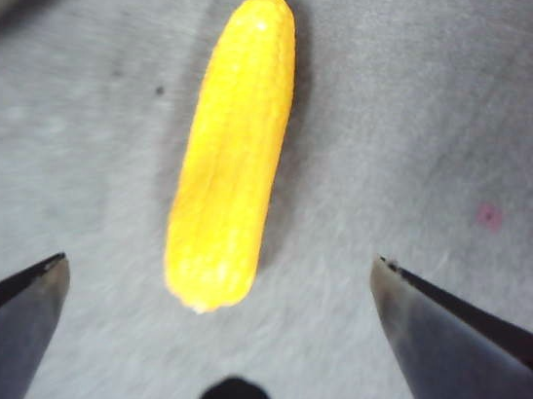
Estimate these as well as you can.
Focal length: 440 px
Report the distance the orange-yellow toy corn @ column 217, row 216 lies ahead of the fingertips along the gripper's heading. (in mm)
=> About 43mm
